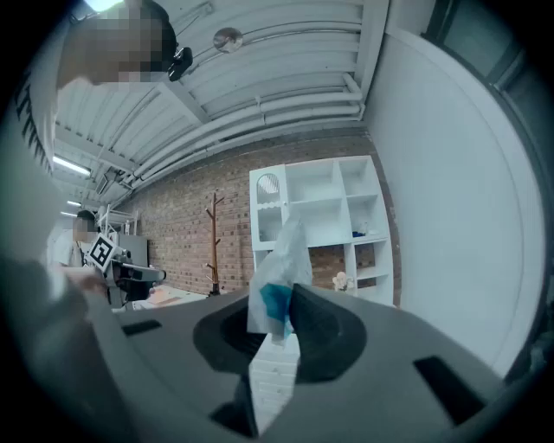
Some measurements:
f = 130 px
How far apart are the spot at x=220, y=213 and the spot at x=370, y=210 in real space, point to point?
150 cm.
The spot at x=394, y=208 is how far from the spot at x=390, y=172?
36 cm.
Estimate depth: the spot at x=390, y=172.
104 cm.
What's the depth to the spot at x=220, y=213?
141 cm.
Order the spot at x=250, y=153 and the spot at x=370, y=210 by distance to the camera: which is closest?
The spot at x=370, y=210.
